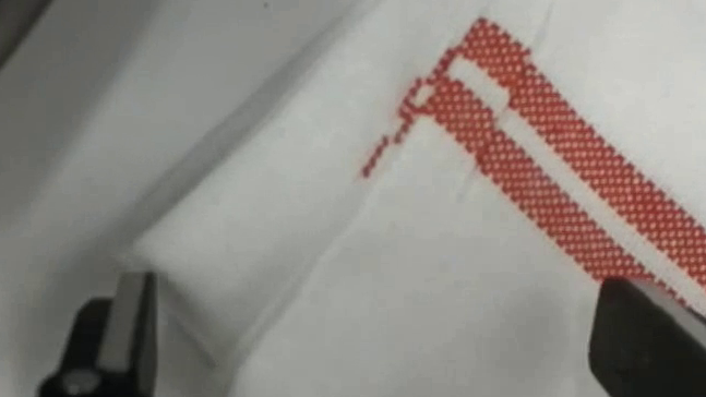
depth of point 162,67
Reply in plain English. -> Measured from the camera, point 162,67 is 16.9cm away.
How much larger is the depth of point 661,121 than that of point 20,263? Reply in plain English. -> Depth-wise, point 661,121 exceeds point 20,263 by 2.5cm.
So is point 656,229 further from the camera than 30cm, would you say? (yes/no) -> No.
Give me the depth of point 31,204. Reply in plain English. -> The distance from the camera to point 31,204 is 16.2cm.
What distance is there between point 346,228 and point 656,229? Reply in plain English. -> A string stretched from point 346,228 to point 656,229 would measure 6.8cm.
